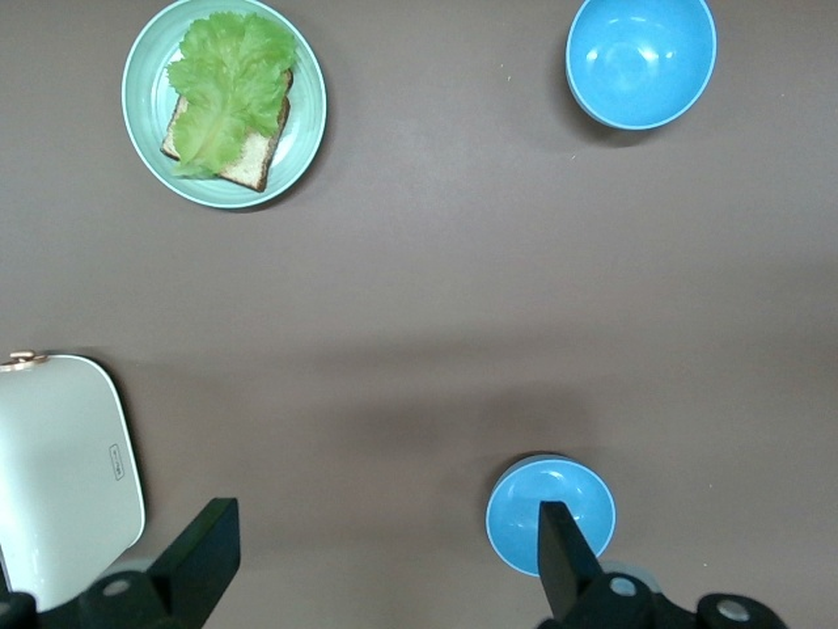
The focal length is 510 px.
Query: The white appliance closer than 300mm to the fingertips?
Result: no
